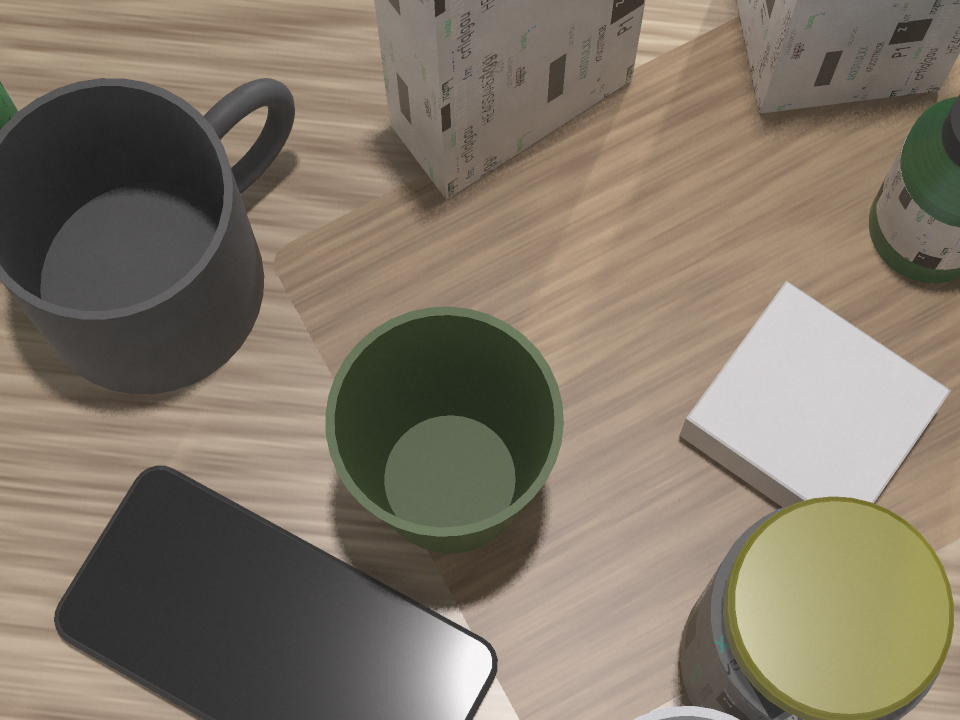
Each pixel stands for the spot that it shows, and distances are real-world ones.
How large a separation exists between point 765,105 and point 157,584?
11.63 inches

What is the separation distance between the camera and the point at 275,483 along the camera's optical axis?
0.67 metres

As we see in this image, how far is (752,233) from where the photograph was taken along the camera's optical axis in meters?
0.69

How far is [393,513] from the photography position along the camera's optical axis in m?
0.65

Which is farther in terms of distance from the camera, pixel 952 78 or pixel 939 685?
pixel 952 78

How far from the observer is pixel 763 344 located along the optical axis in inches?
25.74

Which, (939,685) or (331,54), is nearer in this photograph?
(939,685)

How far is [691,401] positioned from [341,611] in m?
0.15

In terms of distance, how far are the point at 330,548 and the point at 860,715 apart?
21.7cm

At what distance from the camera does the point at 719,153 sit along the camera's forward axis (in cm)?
70.4

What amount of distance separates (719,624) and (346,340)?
20.3cm

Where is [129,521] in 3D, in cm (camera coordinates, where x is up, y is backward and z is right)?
(-5.9, -65.3, -12.7)

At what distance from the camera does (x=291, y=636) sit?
2.100 ft

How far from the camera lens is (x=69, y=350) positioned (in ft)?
2.09

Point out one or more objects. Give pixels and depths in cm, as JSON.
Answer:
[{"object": "phone", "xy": [259, 618], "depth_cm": 64.2}, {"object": "cup", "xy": [444, 425], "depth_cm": 66.7}]

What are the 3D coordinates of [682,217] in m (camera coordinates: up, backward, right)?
(0.055, -0.696, 0.078)

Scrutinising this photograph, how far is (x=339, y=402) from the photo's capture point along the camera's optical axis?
0.59 m
